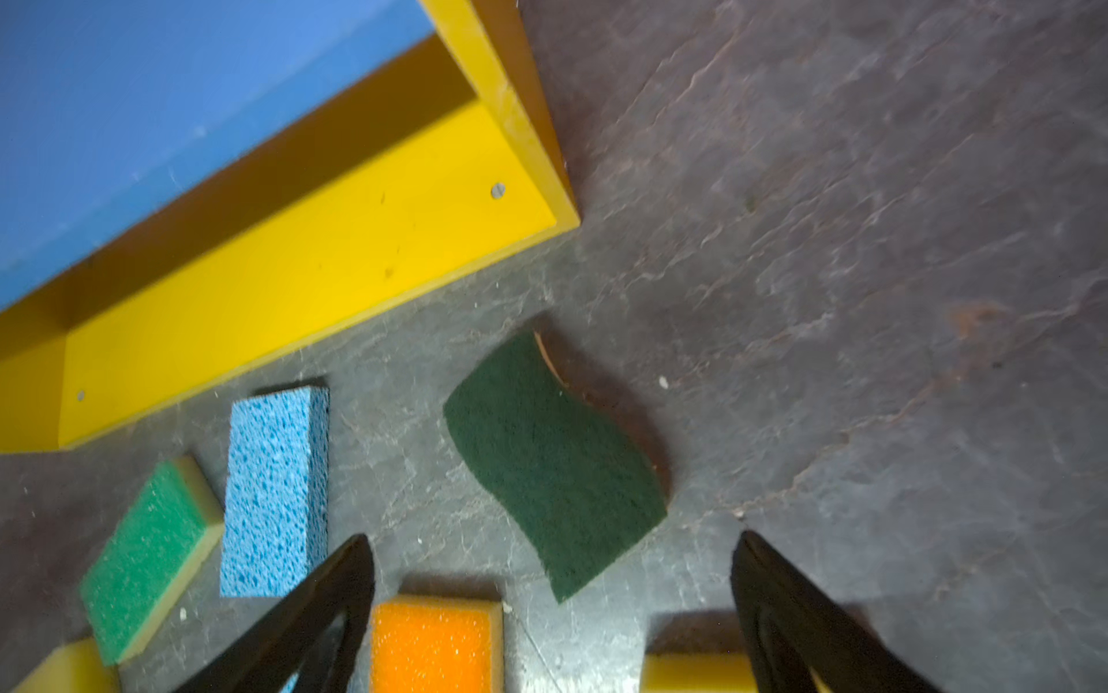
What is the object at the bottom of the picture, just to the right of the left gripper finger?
It is an orange sponge.
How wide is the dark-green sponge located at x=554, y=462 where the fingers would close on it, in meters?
0.071 meters
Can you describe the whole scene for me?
Several sponges in different colours lie on a dark grey, stone-like surface with pale veins. A blue and yellow box-like piece fills the upper left, and two dark, blurry gripper fingers reach in from the bottom edge.
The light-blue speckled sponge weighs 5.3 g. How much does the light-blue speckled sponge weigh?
5.3 g
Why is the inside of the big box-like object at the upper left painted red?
It isn't red; the inside of that object is yellow.
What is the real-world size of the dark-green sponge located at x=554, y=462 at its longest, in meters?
Probably 0.115 meters.
